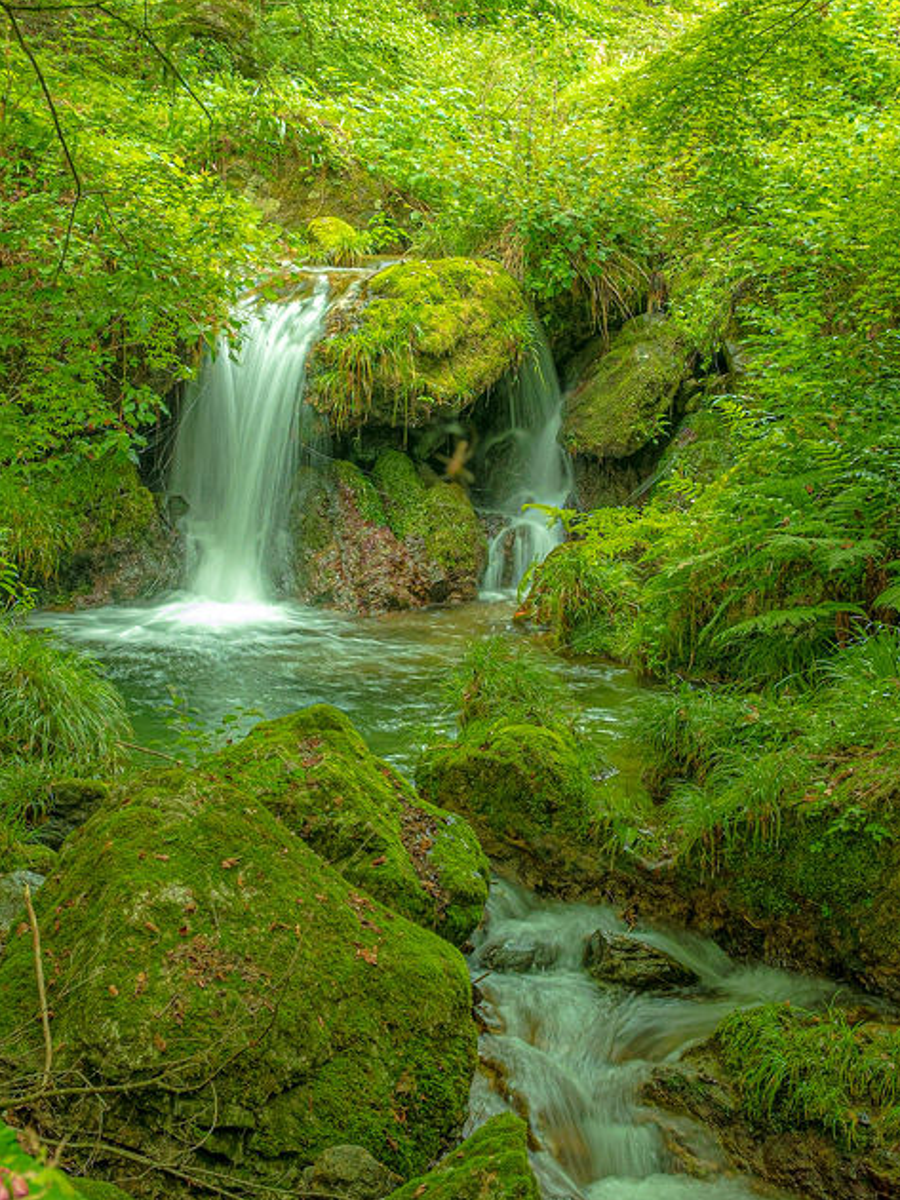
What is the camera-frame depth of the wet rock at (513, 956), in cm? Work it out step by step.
Edge pixels: (478, 957), (556, 957)
Physical size across the view ≈ 35.7 cm
Size in pixels = 556 - 478 = 78 px
Focal length ≈ 1020 px
Depth = focal length × physical size / size in pixels = 1020 × 35.7 / 78 = 466.8 cm
